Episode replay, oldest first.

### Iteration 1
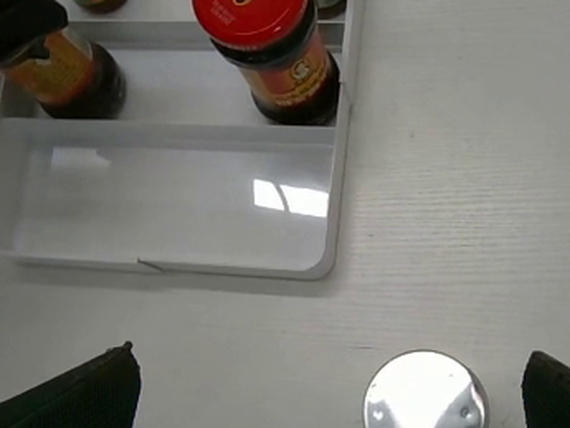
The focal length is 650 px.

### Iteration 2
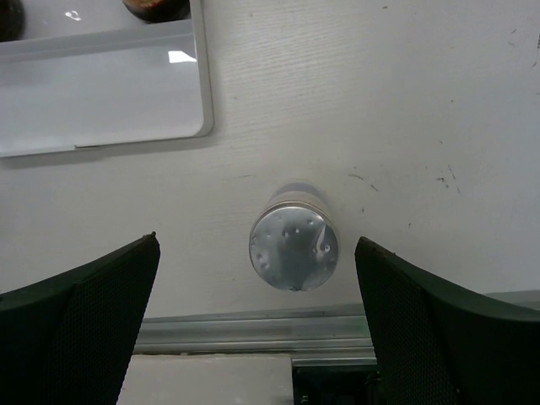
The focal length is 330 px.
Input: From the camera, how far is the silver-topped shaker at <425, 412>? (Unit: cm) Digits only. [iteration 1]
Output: 28.0
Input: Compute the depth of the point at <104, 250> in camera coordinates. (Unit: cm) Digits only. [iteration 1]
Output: 51.5
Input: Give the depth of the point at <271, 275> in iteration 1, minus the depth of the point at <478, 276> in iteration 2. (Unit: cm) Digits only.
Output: 12.2
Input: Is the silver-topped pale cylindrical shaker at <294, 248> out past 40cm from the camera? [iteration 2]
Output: no
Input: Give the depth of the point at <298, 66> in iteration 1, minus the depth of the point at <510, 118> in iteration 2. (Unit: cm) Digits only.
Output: 9.7
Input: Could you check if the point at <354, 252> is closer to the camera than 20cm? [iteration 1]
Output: no
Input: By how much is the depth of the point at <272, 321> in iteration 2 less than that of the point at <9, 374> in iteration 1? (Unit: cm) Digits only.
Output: 12.7
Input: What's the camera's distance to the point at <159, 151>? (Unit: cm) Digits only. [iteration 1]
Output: 52.4
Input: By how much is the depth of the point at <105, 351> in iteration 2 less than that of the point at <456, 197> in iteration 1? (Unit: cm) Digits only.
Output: 35.5
